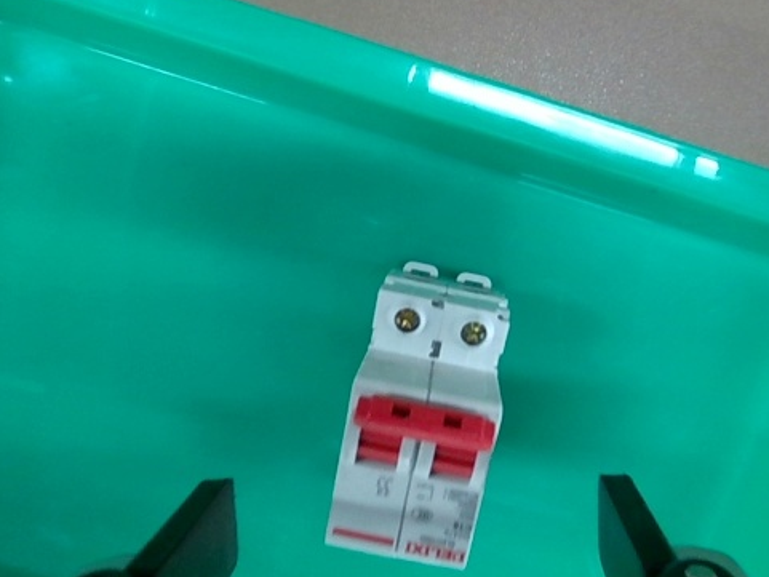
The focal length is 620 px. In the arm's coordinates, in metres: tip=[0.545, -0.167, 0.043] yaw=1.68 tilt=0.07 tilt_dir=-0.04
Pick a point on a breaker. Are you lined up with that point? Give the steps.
Breaker: at (424, 413)
Spot straight below the gripper: (417, 488)
Error right in the picture ≈ 0.003 m
Error up in the picture ≈ 0.027 m
Picture right, in the arm's axes = (cos(yaw), sin(yaw)) = (cos(1.68), sin(1.68)) = (-0.109, 0.994)
Picture up, in the arm's axes = (-sin(yaw), cos(yaw)) = (-0.994, -0.109)
Move = error right * picture right + error up * picture up = 0.003 * (-0.109, 0.994) + 0.027 * (-0.994, -0.109) = (-0.027, 0.000) m
New position = tip + move = (0.545, -0.167) + (-0.027, 0.000) = (0.518, -0.167) m
Distance to move = sqrt((-0.027)^2 + 0.000^2) = 0.027 m
Lined up (within 0.02 m)? 0.027 >= 0.02, so no
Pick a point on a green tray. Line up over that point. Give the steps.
Green tray: at (192, 176)
Spot straight below the gripper: (417, 488)
Error right in the picture ≈ -0.073 m
Error up in the picture ≈ 0.080 m
Picture right, in the arm's axes = (cos(yaw), sin(yaw)) = (cos(1.68), sin(1.68)) = (-0.109, 0.994)
Picture up, in the arm's axes = (-sin(yaw), cos(yaw)) = (-0.994, -0.109)
Move = error right * picture right + error up * picture up = -0.073 * (-0.109, 0.994) + 0.080 * (-0.994, -0.109) = (-0.072, -0.081) m
New position = tip + move = (0.545, -0.167) + (-0.072, -0.081) = (0.473, -0.248) m
Distance to move = sqrt((-0.072)^2 + (-0.081)^2) = 0.108 m
Lined up already (within 0.02 m)? 0.108 >= 0.02, so no
